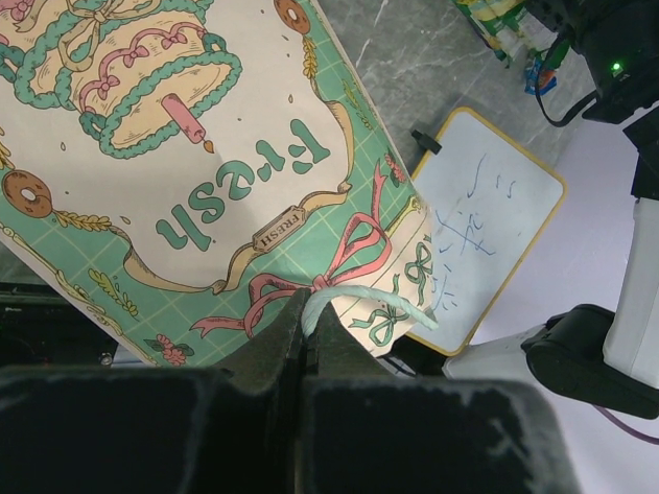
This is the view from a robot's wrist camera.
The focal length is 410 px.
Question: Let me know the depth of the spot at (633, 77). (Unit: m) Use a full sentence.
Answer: Relative to the camera, the spot at (633, 77) sits at a depth of 0.278 m.

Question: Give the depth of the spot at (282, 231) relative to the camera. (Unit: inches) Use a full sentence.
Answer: The distance from the camera to the spot at (282, 231) is 6.8 in.

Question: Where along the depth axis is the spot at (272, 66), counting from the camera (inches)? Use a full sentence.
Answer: The depth of the spot at (272, 66) is 6.5 in.

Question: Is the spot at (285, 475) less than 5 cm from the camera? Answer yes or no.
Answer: No

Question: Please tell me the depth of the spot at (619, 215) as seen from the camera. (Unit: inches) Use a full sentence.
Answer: Relative to the camera, the spot at (619, 215) sits at a depth of 31.1 in.

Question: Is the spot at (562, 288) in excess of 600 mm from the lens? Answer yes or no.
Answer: Yes

